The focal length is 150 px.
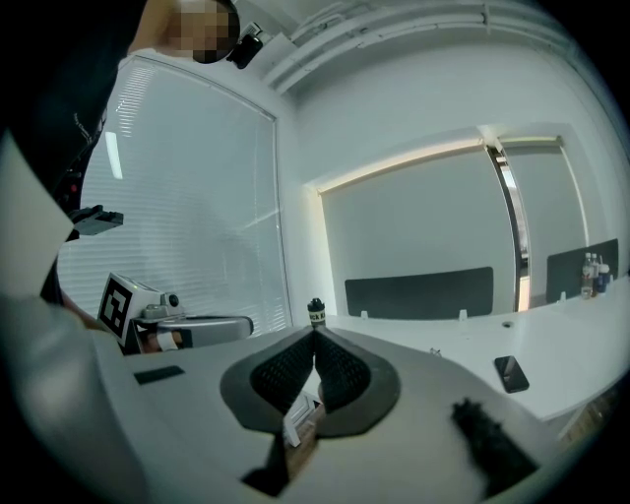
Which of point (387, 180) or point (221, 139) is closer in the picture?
point (221, 139)

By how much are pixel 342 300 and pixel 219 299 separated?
0.838 meters

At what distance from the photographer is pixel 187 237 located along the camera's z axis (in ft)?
1.669

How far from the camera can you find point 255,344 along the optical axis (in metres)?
0.079

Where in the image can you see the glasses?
(433, 351)

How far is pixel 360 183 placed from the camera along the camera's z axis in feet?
3.348

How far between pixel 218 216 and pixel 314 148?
0.938 metres

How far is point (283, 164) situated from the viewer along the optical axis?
989 millimetres

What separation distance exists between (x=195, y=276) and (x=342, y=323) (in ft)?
2.597

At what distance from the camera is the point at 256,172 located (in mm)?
822

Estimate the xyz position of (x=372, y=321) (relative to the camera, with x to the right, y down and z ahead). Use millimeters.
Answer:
(319, 400, 779)

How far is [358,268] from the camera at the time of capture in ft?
3.399

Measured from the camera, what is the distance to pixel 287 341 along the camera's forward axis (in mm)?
87

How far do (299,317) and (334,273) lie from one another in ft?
1.412

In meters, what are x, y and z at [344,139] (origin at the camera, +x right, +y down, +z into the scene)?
(0.199, -0.826, 0.935)

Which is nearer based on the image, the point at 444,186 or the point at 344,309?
the point at 444,186

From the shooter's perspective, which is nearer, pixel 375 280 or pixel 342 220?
pixel 375 280

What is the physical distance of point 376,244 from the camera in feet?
3.159
